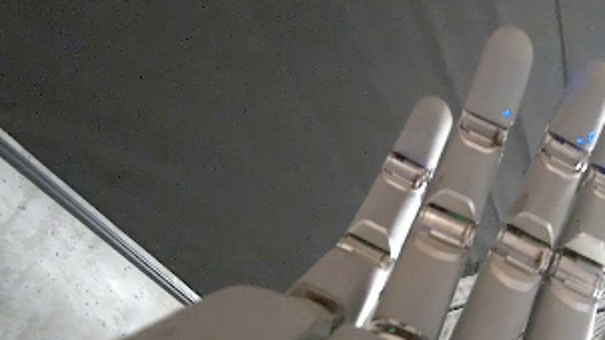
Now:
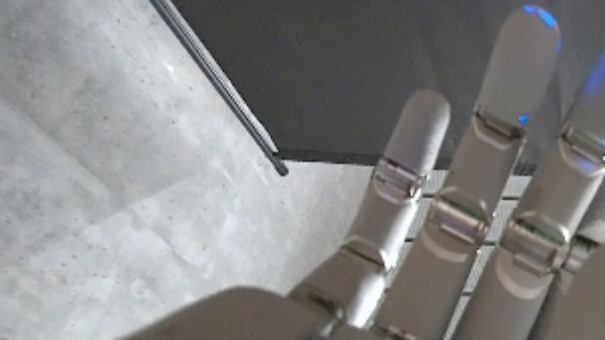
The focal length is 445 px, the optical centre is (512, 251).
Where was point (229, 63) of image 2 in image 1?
[174, 259]
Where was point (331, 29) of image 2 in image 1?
[269, 199]
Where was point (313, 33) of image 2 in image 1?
[253, 207]
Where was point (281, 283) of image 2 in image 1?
out of view
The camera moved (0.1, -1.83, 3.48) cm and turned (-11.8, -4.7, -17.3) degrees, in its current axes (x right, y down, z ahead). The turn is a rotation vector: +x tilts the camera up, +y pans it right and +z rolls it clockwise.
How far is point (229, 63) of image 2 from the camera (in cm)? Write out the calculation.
Same point in image 1: (174, 259)
Lens distortion: small, but non-square pixels can throw off triangulation
Estimated depth: about 76.8 cm
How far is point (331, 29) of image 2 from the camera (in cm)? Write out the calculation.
Same point in image 1: (269, 199)
Lens distortion: small, but non-square pixels can throw off triangulation
Estimated depth: about 68.5 cm
